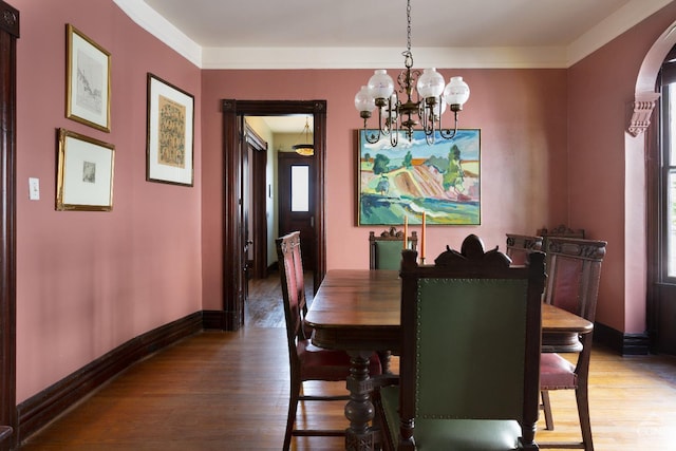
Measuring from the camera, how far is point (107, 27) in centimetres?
274

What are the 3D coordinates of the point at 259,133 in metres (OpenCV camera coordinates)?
(-1.32, -1.54, 6.45)

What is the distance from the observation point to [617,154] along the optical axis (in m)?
3.27

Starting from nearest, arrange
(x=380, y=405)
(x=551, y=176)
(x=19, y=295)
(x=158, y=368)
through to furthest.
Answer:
(x=380, y=405)
(x=19, y=295)
(x=158, y=368)
(x=551, y=176)

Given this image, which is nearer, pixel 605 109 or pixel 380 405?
pixel 380 405

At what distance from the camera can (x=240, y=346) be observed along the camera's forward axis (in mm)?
3424

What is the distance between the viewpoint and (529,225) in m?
3.92

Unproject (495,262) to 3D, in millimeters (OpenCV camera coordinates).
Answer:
(460, 108, 1118)

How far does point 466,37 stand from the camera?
144 inches

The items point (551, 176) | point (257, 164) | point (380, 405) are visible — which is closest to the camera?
point (380, 405)

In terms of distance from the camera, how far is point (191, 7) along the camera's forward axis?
10.4 feet

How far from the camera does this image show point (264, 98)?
3.93 metres

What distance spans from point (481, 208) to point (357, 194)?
127 cm

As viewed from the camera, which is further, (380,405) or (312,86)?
(312,86)

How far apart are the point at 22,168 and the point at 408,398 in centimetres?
223

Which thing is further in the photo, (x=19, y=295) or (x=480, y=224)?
(x=480, y=224)

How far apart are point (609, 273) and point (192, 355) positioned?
3662mm

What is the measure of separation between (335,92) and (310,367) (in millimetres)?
2902

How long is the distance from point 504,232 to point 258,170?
14.8 ft

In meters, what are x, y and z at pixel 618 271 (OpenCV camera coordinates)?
(2.38, 0.40, 3.27)

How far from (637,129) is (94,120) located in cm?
413

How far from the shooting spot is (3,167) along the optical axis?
190 cm

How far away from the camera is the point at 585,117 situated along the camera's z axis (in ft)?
12.0
